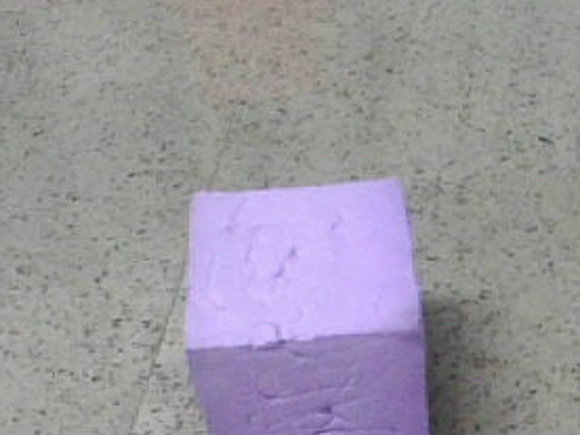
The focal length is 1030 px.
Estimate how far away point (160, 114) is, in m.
0.42
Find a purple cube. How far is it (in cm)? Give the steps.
Pixel: (303, 320)
Edges: (187, 346), (422, 327)
Size in the image = √((422 − 187)² + (346 − 327)²) = 236 px
True size ≈ 5.6 cm
Depth = focal length × true size / size in the image = 1030 × 5.6 / 236 = 24.4 cm
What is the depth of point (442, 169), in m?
0.39
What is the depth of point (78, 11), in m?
0.48
